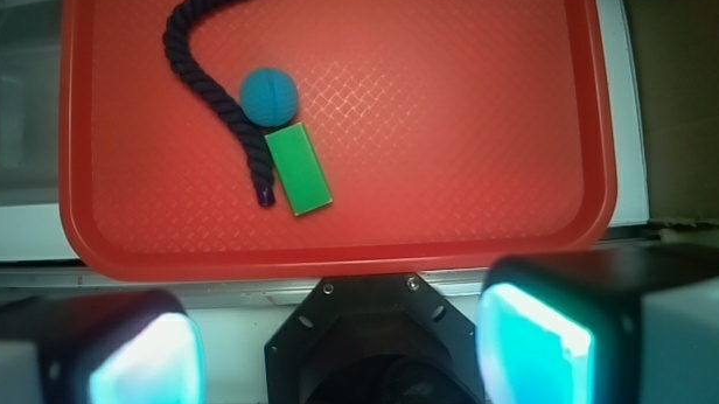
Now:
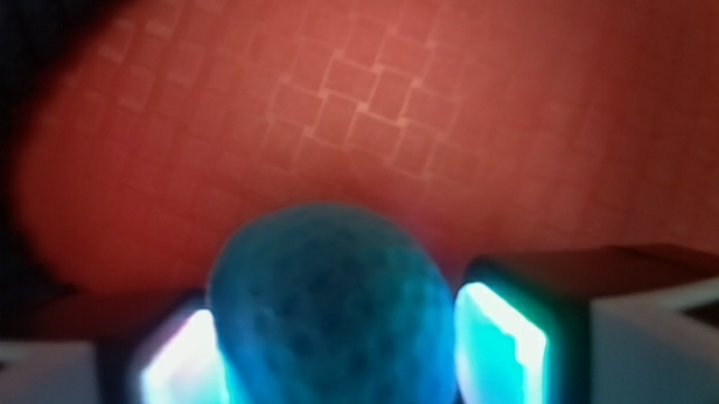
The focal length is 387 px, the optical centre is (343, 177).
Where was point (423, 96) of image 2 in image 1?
[304, 53]
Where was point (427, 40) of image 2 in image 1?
[311, 40]
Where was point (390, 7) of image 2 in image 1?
[305, 29]
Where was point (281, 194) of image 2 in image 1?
[260, 62]
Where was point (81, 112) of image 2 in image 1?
[218, 23]
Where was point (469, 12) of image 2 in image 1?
[325, 37]
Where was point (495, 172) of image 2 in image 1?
[315, 78]
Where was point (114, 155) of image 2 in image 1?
[222, 37]
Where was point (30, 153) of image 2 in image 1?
[200, 28]
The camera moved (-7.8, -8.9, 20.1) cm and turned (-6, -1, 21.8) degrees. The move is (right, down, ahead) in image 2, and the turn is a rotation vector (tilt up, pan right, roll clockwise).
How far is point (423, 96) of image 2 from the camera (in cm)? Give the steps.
Same point in image 1: (304, 53)
Lens distortion: small
Corrected for the turn = (304, 53) rotated by (6, 1, -21.8) degrees = (257, 31)
Shift in x = 257 - 423 = -166 px
Pixels from centre = 257 - 343 = -86 px
Depth = (focal length × move right - pixels from centre × move ahead) / shift = (387 × (-7.8) - (-86) × 20.1) / (-166) = (-3018.6 - (-1728.6)) / (-166) = -1290 / (-166) = 7.8 cm
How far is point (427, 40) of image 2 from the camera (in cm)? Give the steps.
Same point in image 1: (311, 40)
Lens distortion: small
Corrected for the turn = (311, 40) rotated by (6, 1, -21.8) degrees = (258, 16)
Shift in x = 258 - 427 = -169 px
Pixels from centre = 258 - 343 = -85 px
Depth = (focal length × move right - pixels from centre × move ahead) / shift = (387 × (-7.8) - (-85) × 20.1) / (-169) = (-3018.6 - (-1708.5)) / (-169) = -1310.1 / (-169) = 7.8 cm
